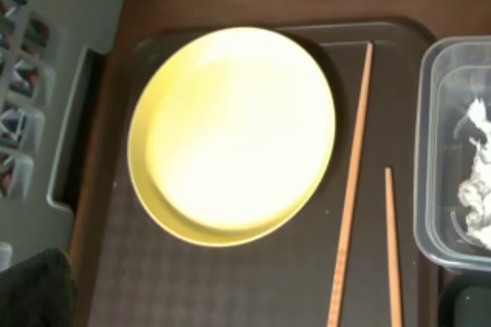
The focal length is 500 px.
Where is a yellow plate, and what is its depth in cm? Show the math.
Position in the image: (233, 120)
Edge pixels: (151, 216), (310, 58)
Size in pixels = sqrt((310 - 151)**2 + (216 - 58)**2) = 224 px
Actual size ~ 18.7 cm
Depth = focal length * actual size / size in pixels = 500 * 18.7 / 224 = 41.7 cm
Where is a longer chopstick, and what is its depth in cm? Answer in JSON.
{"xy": [367, 72], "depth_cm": 41.6}
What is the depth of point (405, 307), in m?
0.354
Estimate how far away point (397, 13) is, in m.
0.430
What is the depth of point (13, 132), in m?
0.413
